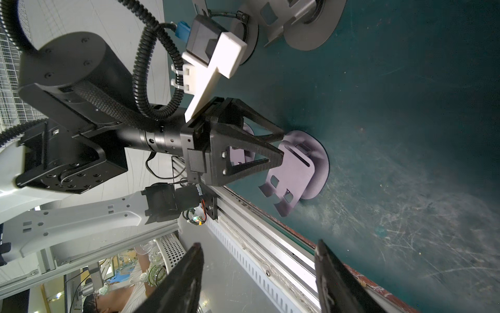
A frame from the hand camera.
| the lilac stand at (x=295, y=180) side relative to gripper (left/right) | Right. |
| the lilac stand at (x=295, y=180) along-axis offset from the fingertips | 128 mm. |
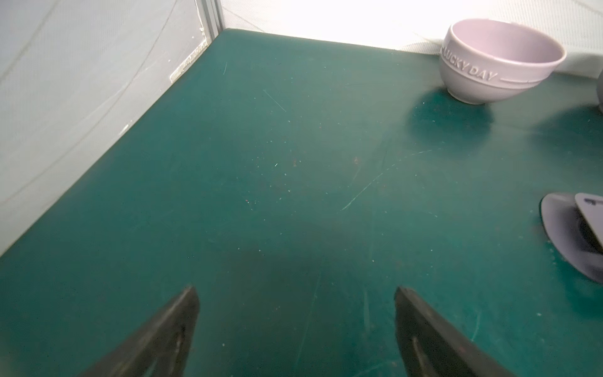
| the bowl at (x=495, y=71) side relative to gripper (left/right) | Right. |
| the bowl at (x=495, y=71) along-axis offset from the fingertips | 185 mm. |
